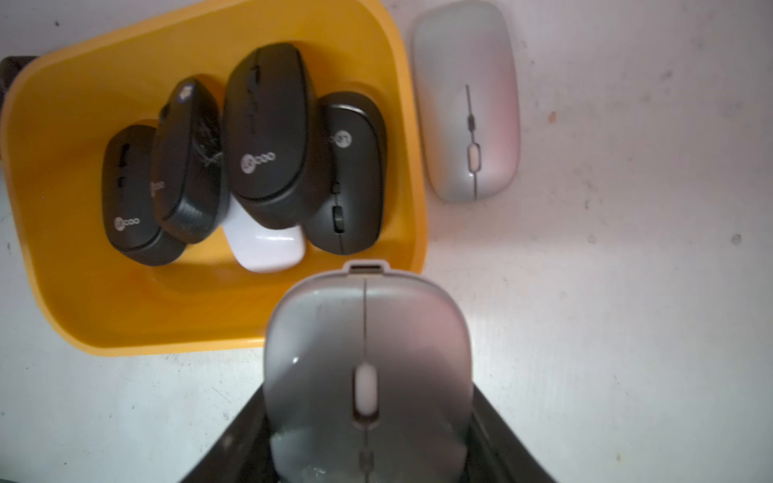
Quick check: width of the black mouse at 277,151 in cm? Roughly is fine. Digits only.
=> 5
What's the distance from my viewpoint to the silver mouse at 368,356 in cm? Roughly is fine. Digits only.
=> 7
